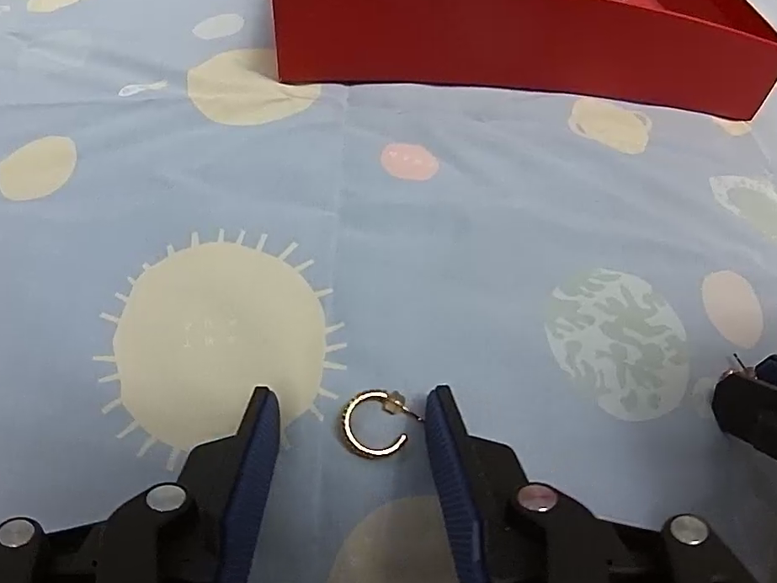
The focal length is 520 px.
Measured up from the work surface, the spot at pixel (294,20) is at 3.0 cm.
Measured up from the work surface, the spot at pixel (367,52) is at 1.5 cm.
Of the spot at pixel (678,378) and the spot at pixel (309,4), the spot at pixel (678,378) is lower.
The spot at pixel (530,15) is 3.7 cm above the work surface.
